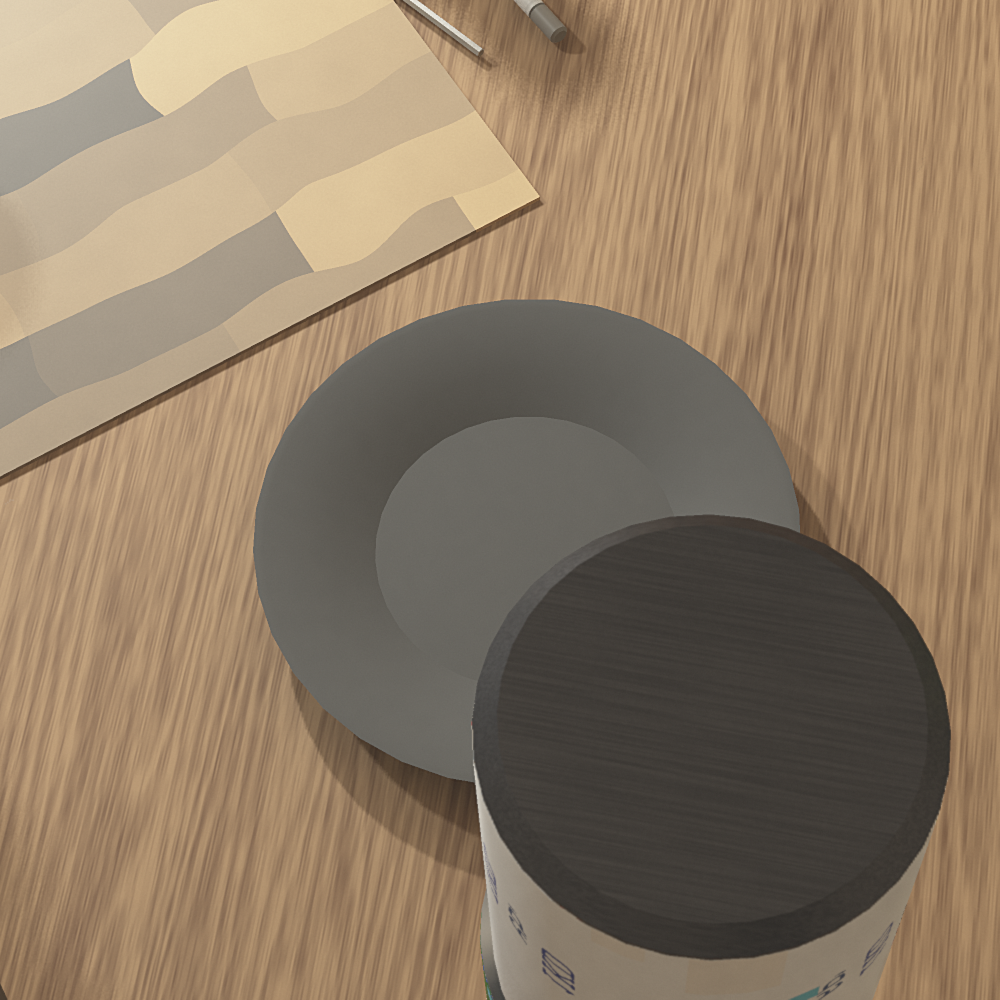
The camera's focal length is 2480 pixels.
i need the depth for the point at 558,390 78cm
How far back from the lens is the plate at 482,497? 77cm
Which is closer: the point at 390,474, the point at 718,813? The point at 718,813
Could you work out the distance between the plate at 482,497 and the point at 390,474? 3cm
Give me the range from the camera to the can at 704,769. 38cm
what's the real distance the can at 704,769 to the point at 466,715 35cm
How big is the depth gap between the point at 466,715 and the point at 663,707? 35cm
